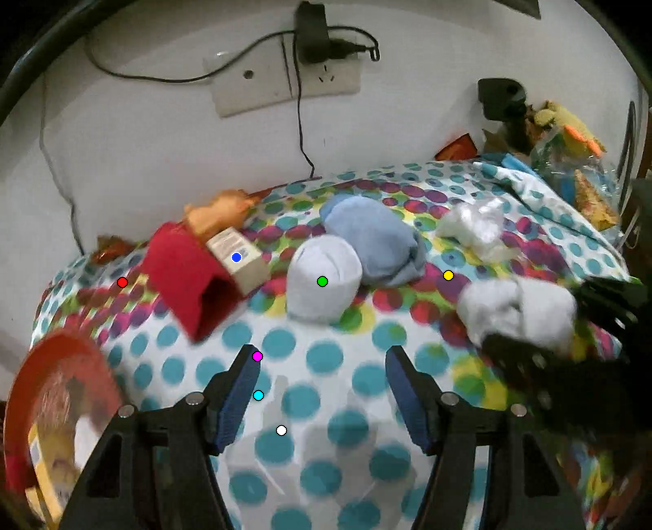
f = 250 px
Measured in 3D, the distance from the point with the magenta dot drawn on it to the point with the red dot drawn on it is 25.0 centimetres.
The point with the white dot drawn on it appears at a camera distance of 13.0 centimetres.
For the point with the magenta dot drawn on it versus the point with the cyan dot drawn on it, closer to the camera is the point with the magenta dot drawn on it.
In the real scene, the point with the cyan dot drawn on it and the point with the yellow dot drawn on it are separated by 17.3 centimetres, point to point.
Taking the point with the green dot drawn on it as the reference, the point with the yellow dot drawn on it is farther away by 4.4 centimetres.
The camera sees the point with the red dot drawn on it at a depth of 23.5 centimetres.
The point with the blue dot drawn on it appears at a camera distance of 19.0 centimetres.
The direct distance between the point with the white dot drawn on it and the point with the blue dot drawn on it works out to 13.1 centimetres.
